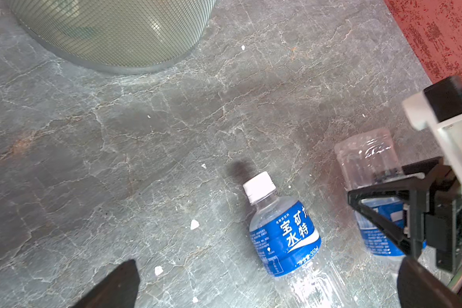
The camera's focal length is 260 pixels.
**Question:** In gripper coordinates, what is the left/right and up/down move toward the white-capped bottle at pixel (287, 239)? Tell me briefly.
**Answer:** Go 21 mm to the right and 115 mm down.

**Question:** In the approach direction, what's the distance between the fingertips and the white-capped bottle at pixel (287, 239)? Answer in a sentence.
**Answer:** The fingertips would come level with the white-capped bottle at pixel (287, 239) after a forward move of 114 mm.

